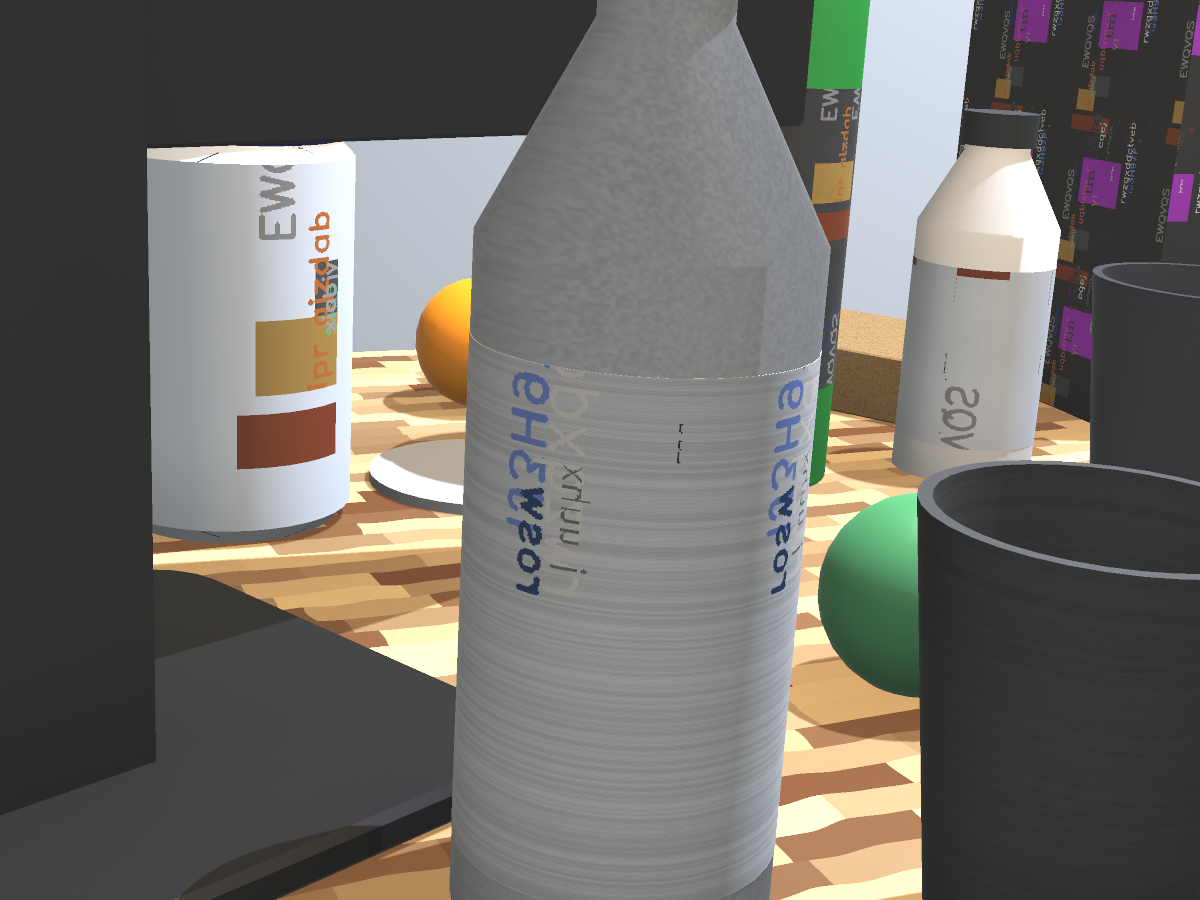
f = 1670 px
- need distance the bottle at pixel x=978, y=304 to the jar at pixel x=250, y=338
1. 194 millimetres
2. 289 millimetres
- 2
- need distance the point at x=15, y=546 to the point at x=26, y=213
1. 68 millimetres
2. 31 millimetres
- 1
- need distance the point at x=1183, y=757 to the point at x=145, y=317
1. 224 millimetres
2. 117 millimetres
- 1
